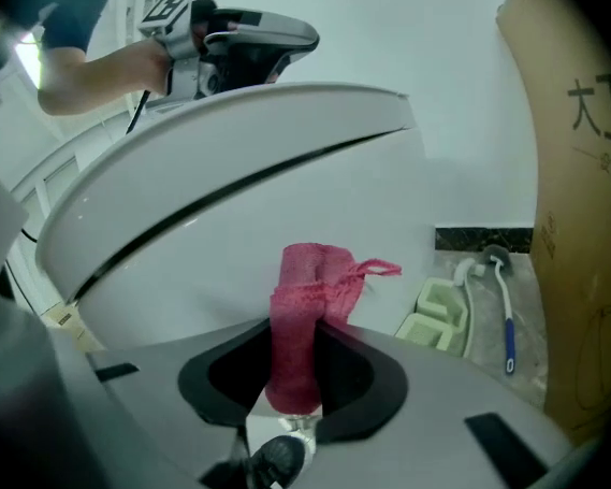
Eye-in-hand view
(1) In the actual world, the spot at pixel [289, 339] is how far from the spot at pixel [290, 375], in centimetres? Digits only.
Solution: 2.7
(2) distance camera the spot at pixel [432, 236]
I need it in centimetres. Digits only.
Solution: 33.6
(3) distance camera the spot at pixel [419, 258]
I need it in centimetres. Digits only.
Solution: 28.4
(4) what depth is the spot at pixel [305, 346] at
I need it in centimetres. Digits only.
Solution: 8.9
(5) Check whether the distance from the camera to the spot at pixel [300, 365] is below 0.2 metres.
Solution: yes
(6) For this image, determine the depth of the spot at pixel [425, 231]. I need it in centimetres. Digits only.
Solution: 29.9
